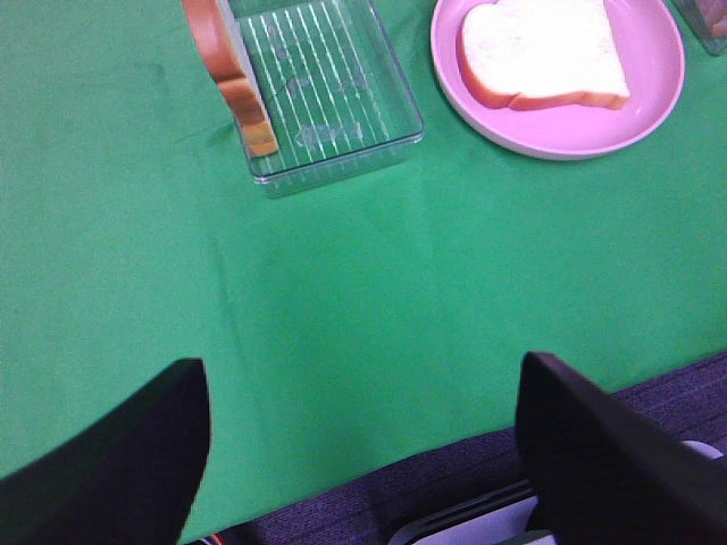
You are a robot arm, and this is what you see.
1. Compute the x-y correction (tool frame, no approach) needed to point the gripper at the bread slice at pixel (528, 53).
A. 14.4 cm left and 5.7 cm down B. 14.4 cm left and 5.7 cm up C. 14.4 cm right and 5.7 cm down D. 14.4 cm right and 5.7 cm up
D
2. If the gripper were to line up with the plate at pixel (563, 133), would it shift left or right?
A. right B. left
A
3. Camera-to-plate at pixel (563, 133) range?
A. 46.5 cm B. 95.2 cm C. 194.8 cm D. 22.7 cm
A
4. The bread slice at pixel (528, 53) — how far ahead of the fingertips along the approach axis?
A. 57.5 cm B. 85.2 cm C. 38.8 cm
C
